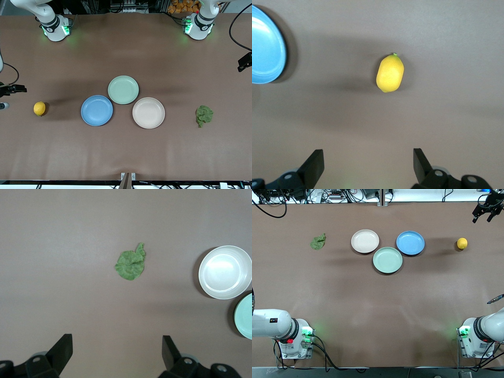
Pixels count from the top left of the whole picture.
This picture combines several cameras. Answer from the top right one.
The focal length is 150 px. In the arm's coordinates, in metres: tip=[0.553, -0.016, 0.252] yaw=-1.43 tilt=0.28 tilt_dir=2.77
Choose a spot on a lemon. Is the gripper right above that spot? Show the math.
Lemon: at (390, 73)
Going straight down, the gripper lands at: (385, 90)
Offset right in the picture ≈ 0.011 m
Offset up in the picture ≈ 0.040 m
Picture right, in the arm's axes = (cos(yaw), sin(yaw)) = (cos(-1.43), sin(-1.43)) = (0.140, -0.990)
Picture up, in the arm's axes = (-sin(yaw), cos(yaw)) = (0.990, 0.140)
Move = offset right × picture right + offset up × picture up = 0.011 × (0.140, -0.990) + 0.040 × (0.990, 0.140) = (0.041, -0.005) m
New position = tip + move = (0.553, -0.016) + (0.041, -0.005) = (0.594, -0.021) m
Distance to move = √(0.041² + (-0.005)²) = 0.041 m
Lined up (within 0.02 m)? 0.041 ≥ 0.02, so no
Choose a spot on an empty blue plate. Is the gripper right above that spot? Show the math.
Empty blue plate: at (265, 51)
Going straight down, the gripper lands at: (385, 90)
Offset right in the picture ≈ -0.320 m
Offset up in the picture ≈ 0.084 m
Picture right, in the arm's axes = (cos(yaw), sin(yaw)) = (cos(-1.43), sin(-1.43)) = (0.140, -0.990)
Picture up, in the arm's axes = (-sin(yaw), cos(yaw)) = (0.990, 0.140)
Move = offset right × picture right + offset up × picture up = -0.320 × (0.140, -0.990) + 0.084 × (0.990, 0.140) = (0.038, 0.329) m
New position = tip + move = (0.553, -0.016) + (0.038, 0.329) = (0.591, 0.313) m
Distance to move = √(0.038² + 0.329²) = 0.331 m
Lined up (within 0.02 m)? 0.331 ≥ 0.02, so no
